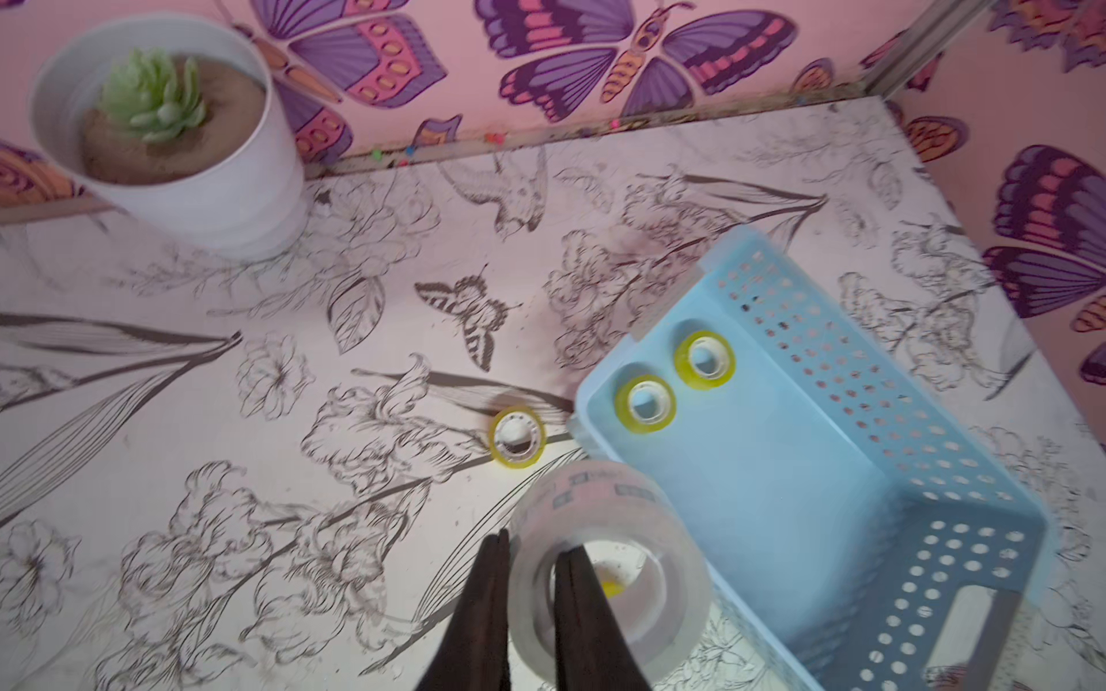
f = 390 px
<question>If you widened the canvas to add room next to the yellow tape roll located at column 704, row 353 on the side away from the succulent, which edge would you extend, right or left?
[A] right
[B] left</question>
<answer>[A]</answer>
<question>If sunlight bounced off a mirror at the succulent and landed on the yellow tape roll, which way in the frame would the reflected light travel, right or left?
[A] right
[B] left</question>
<answer>[A]</answer>
